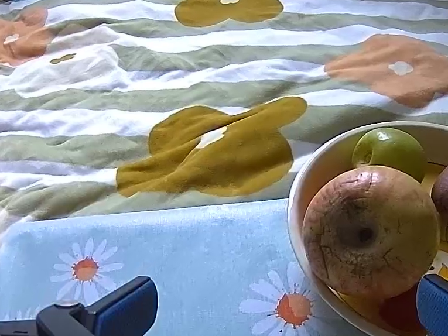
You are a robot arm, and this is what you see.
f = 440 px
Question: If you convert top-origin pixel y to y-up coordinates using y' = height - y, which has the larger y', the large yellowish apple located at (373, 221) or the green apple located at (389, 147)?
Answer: the green apple

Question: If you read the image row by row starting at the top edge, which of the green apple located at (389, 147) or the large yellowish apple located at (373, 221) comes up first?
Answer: the green apple

